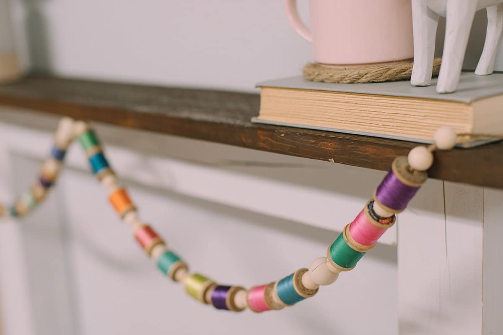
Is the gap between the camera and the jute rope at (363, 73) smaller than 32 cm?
no
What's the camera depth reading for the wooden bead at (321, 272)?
54.2 cm
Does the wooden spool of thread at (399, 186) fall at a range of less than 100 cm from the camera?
yes
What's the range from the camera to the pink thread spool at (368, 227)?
50.8 cm
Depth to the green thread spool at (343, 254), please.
52.3 cm
